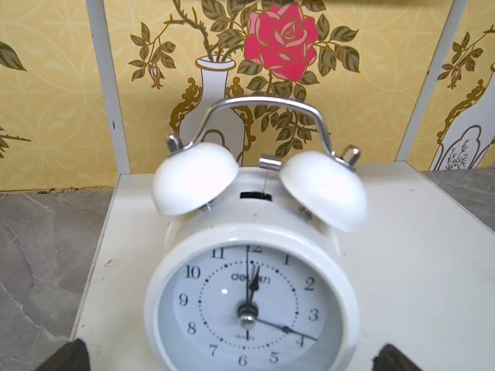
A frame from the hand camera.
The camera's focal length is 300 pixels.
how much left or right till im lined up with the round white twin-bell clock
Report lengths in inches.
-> 0.4 in right.
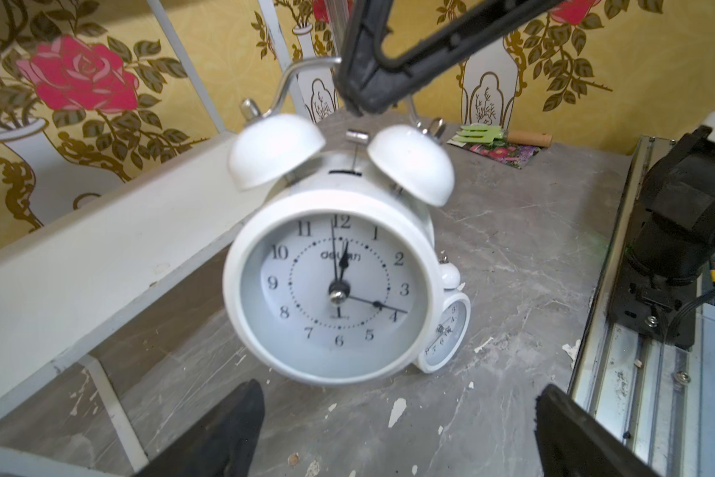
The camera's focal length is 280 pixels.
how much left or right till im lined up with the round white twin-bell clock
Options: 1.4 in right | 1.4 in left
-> 1.4 in left
